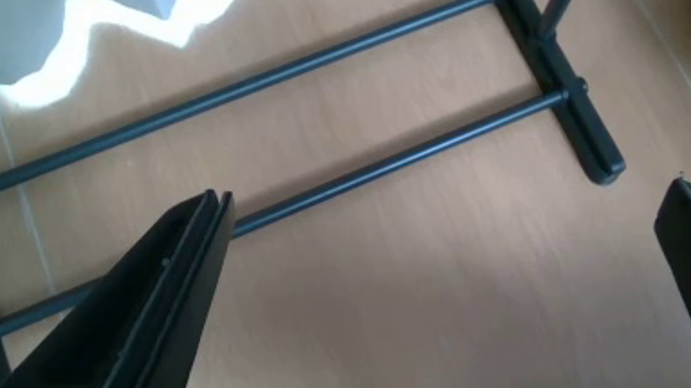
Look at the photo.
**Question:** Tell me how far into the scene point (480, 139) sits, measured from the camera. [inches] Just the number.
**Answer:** 28.9

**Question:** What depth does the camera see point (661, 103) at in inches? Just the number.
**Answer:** 29.2

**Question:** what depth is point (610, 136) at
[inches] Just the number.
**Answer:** 27.5

